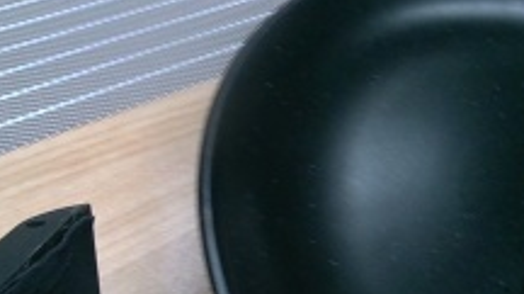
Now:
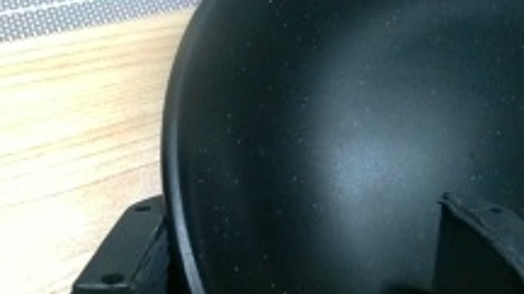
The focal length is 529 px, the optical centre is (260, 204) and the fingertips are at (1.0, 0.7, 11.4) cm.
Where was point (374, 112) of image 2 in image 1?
[366, 169]
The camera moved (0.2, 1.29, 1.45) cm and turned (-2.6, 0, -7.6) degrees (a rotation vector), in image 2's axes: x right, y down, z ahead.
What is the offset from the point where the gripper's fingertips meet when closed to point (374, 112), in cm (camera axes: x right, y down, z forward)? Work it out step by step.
Same point in image 1: (366, 169)
Lens distortion: small
Without the rotation = (366, 169) rotated by (2.6, 0, 7.6) degrees = (372, 159)
Parallax in y = 159 - 112 = 47 px
Pixels from centre = 159 - 204 = -45 px
Depth = (focal length × move down - pixels from centre × move ahead) / parallax = (529 × 1.29 - (-45) × 1.45) / 47 = (682.41 - (-65.25)) / 47 = 747.66 / 47 = 15.9 cm
Right of the camera = (x - centre x) × depth / focal length = (374 - 260) × 15.9 / 529 = 3.4 cm
Down from the camera = (y - centre y) × depth / focal length = (112 - 204) × 15.9 / 529 = -2.8 cm
From the fingertips = (right, down, depth) - fingertips = (3.4, -2.8, 15.9) - (1.0, 0.7, 11.4) = (2.4, -3.5, 4.5) cm
Is that point where the fingertips would close? no
